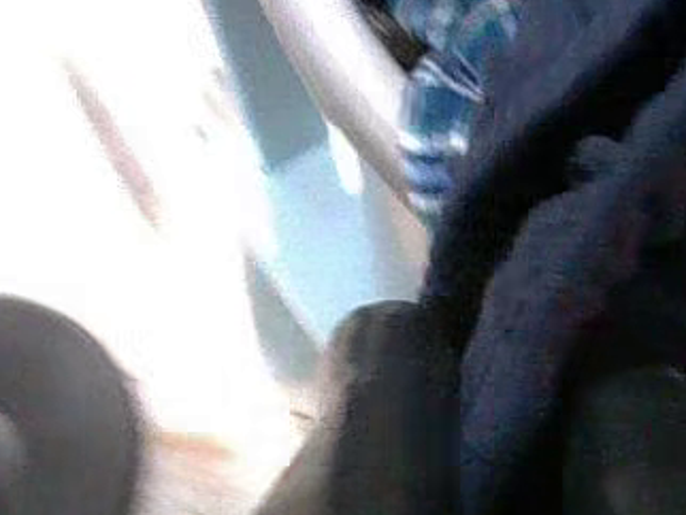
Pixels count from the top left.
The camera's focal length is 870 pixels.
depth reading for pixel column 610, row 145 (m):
0.077
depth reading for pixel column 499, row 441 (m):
0.071
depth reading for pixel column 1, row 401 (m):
0.737
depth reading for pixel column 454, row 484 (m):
0.069
